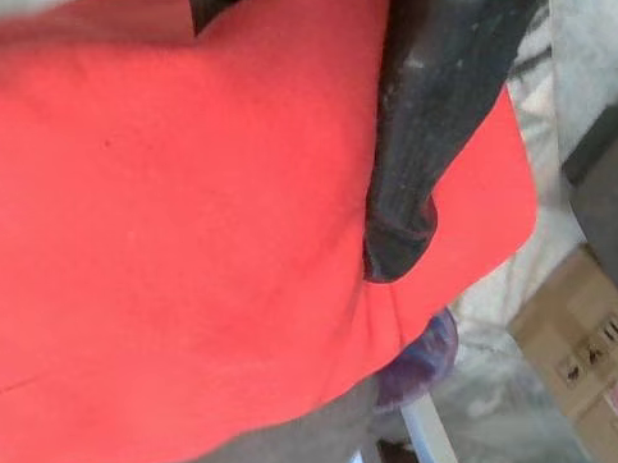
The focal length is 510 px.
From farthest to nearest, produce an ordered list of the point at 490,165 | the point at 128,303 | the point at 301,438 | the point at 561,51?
the point at 561,51
the point at 301,438
the point at 490,165
the point at 128,303

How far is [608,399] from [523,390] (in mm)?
391

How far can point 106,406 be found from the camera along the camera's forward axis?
78 millimetres

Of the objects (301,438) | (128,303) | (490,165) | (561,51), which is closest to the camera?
(128,303)

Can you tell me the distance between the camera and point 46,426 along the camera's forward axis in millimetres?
81

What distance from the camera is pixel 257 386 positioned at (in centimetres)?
8.0

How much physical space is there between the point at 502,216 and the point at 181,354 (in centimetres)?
7.0

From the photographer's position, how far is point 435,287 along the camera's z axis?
0.373 ft

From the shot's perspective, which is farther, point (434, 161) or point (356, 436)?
point (356, 436)

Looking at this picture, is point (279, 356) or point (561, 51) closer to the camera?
point (279, 356)

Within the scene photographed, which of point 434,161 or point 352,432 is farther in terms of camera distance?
point 352,432

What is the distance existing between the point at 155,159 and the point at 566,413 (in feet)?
3.444

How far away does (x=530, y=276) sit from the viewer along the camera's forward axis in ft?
3.338

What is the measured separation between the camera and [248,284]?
6.2cm

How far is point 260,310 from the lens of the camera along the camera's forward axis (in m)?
0.066

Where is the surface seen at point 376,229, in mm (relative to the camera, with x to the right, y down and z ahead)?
(10, 0, 73)

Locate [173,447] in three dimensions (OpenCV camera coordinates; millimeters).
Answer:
(-25, 40, 91)

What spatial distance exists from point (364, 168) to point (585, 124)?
3.011 ft

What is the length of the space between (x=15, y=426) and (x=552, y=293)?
106.5 centimetres

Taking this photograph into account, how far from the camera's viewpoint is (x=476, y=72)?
57mm

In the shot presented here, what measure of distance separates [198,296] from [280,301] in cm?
1.1

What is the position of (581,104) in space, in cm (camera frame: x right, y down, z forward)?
(43.1, -20.1, 82.7)

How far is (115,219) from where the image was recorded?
5.6 centimetres
